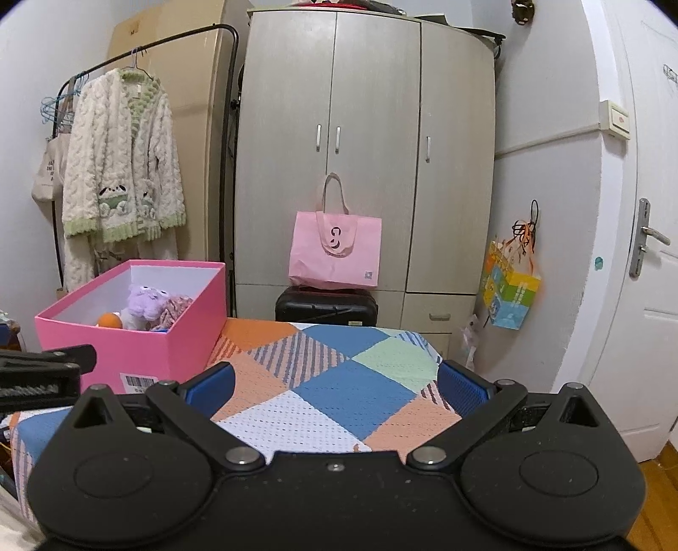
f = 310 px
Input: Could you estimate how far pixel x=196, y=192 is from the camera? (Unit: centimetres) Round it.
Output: Roughly 123 centimetres.
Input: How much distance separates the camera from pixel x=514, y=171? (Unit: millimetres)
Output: Looks like 1020 millimetres.
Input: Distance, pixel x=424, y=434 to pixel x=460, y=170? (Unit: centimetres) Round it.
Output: Close to 113 centimetres.
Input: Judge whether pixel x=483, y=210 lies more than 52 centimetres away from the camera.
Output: Yes.
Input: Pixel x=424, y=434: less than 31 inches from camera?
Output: Yes.
